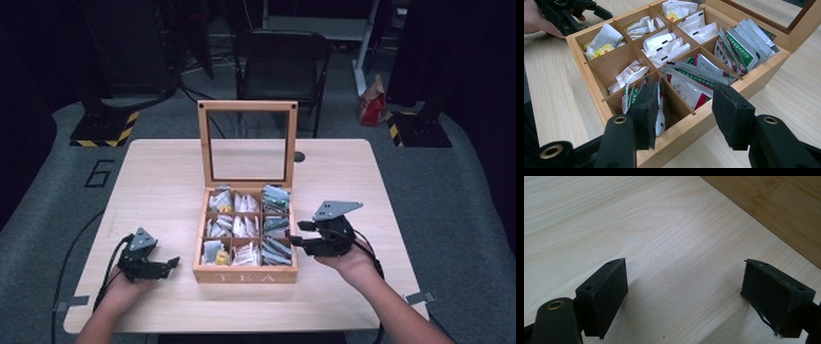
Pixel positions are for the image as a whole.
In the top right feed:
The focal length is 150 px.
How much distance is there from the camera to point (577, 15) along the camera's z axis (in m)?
0.359

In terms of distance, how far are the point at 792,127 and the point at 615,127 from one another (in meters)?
0.245

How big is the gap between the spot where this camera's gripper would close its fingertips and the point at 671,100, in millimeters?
78

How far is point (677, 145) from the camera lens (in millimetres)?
157

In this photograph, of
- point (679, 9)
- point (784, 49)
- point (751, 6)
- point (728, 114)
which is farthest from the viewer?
point (751, 6)

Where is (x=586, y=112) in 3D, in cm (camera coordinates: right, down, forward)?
(-13.6, 4.6, 24.1)

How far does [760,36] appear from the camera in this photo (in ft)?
0.624

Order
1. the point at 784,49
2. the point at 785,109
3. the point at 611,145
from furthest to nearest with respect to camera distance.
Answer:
the point at 785,109 → the point at 784,49 → the point at 611,145

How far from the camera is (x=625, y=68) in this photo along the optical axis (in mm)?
246

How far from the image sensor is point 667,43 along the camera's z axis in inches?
9.24

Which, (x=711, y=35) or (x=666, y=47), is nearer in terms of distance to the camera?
(x=666, y=47)

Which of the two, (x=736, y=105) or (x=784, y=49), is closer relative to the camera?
(x=736, y=105)

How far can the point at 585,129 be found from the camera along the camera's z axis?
0.225 meters

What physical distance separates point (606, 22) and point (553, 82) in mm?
152

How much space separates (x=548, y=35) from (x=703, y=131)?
1.384 feet

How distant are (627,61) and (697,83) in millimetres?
126

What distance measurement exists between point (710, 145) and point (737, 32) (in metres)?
0.156

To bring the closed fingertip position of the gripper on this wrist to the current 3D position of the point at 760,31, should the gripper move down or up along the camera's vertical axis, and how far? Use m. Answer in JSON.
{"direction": "up", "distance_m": 0.077}

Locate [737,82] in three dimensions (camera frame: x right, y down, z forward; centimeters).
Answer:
(7.2, -0.2, 16.8)

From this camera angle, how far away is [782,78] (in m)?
0.256

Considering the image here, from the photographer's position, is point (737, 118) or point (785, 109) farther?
point (785, 109)

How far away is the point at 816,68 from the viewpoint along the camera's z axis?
0.870ft

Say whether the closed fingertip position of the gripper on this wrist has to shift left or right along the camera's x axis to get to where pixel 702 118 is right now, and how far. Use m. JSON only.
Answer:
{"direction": "right", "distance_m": 0.020}

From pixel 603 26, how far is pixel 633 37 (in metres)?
0.048

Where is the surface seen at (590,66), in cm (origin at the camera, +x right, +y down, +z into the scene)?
(-11.0, -2.5, 20.6)

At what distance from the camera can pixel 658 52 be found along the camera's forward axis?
216 millimetres

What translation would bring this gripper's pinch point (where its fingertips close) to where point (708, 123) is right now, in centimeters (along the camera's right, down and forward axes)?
(3.4, 3.7, 6.4)
